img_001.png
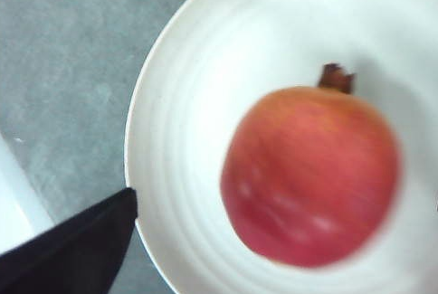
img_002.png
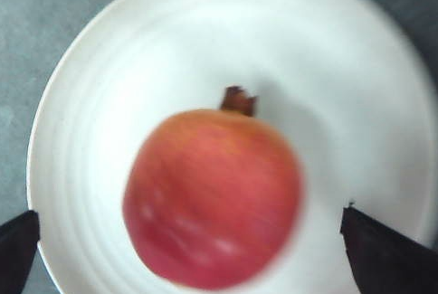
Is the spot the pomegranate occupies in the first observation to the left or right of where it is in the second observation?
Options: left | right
right
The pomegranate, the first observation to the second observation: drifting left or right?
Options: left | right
left
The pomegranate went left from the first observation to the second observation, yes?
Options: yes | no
yes
